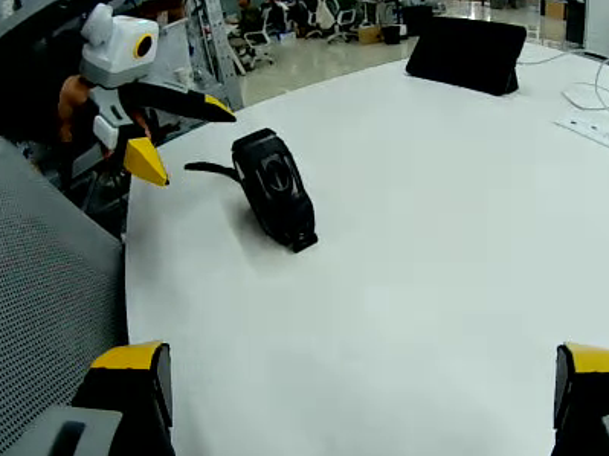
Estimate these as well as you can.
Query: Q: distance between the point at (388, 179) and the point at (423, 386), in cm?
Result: 22.0 cm.
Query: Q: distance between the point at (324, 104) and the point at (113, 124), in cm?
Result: 38.3 cm.
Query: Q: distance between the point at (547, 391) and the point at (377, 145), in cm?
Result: 32.8 cm.
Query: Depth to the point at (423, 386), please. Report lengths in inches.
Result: 6.6 in.
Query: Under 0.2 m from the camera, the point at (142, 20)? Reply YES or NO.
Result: NO.
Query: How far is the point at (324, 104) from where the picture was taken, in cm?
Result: 53.6 cm.
